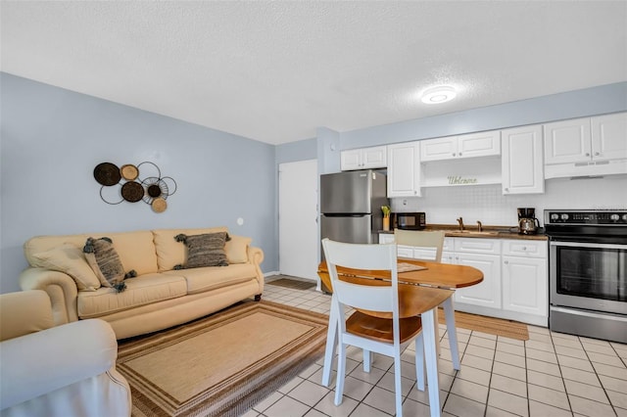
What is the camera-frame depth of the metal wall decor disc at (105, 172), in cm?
322.3
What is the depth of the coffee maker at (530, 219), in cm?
326.6
